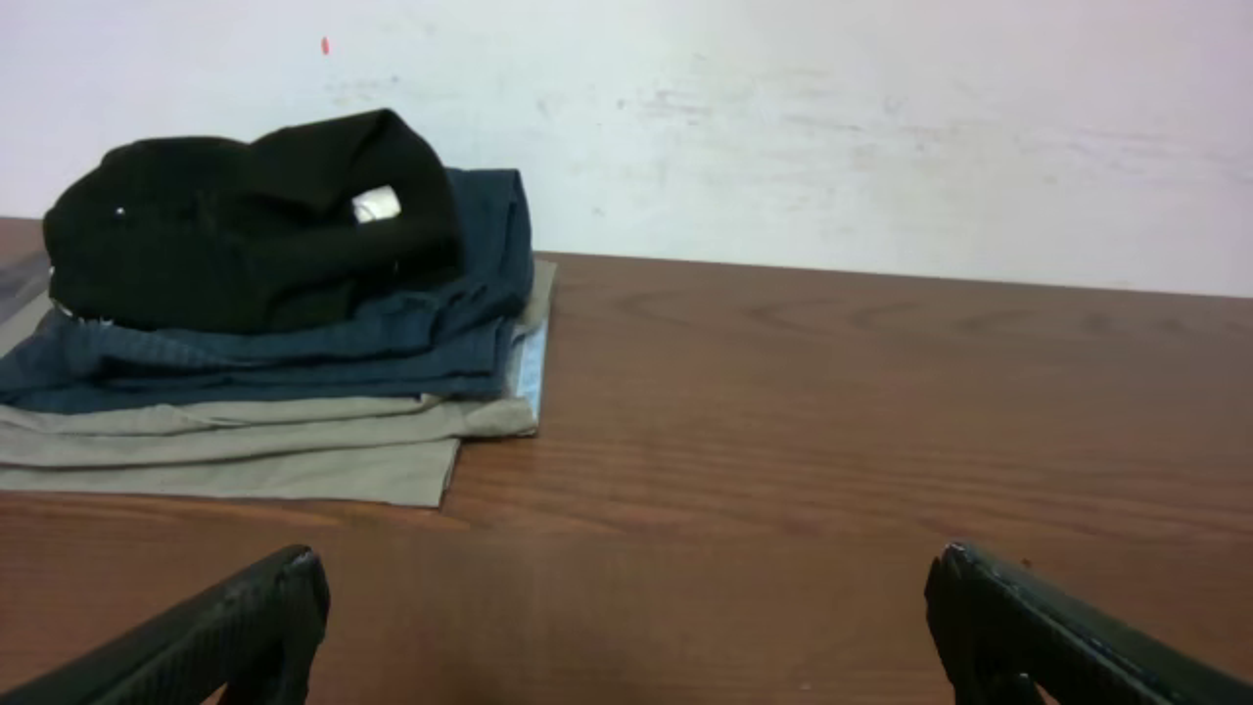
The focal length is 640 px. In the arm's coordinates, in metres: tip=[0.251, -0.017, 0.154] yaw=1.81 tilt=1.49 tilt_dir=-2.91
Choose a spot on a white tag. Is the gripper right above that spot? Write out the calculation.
White tag: pixel (376, 206)
Spot straight below the gripper: below the image
Offset right in the image ≈ -0.162 m
Offset up in the image ≈ 0.343 m
Image right, in the arm's axes = (cos(yaw), sin(yaw)) = (cos(1.81), sin(1.81)) = (-0.237, 0.972)
Image up, in the arm's axes = (-sin(yaw), cos(yaw)) = (-0.972, -0.237)
Move = offset right × image right + offset up × image up = -0.162 × (-0.237, 0.972) + 0.343 × (-0.972, -0.237) = (-0.295, -0.239) m
New position = tip + move = (0.251, -0.017) + (-0.295, -0.239) = (-0.044, -0.256) m
Distance to move = √((-0.295)² + (-0.239)²) = 0.380 m
Lined up (within 0.02 m)? 0.380 ≥ 0.02, so no
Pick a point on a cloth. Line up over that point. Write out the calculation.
Cloth: pixel (206, 237)
Spot straight below the gripper: below the image
Offset right in the image ≈ -0.239 m
Offset up in the image ≈ 0.279 m
Image right, in the arm's axes = (cos(yaw), sin(yaw)) = (cos(1.81), sin(1.81)) = (-0.237, 0.972)
Image up, in the arm's axes = (-sin(yaw), cos(yaw)) = (-0.972, -0.237)
Move = offset right × image right + offset up × image up = -0.239 × (-0.237, 0.972) + 0.279 × (-0.972, -0.237) = (-0.215, -0.298) m
New position = tip + move = (0.251, -0.017) + (-0.215, -0.298) = (0.036, -0.315) m
Distance to move = √((-0.215)² + (-0.298)²) = 0.367 m
Lined up before the move (within 0.02 m)? 0.367 ≥ 0.02, so no
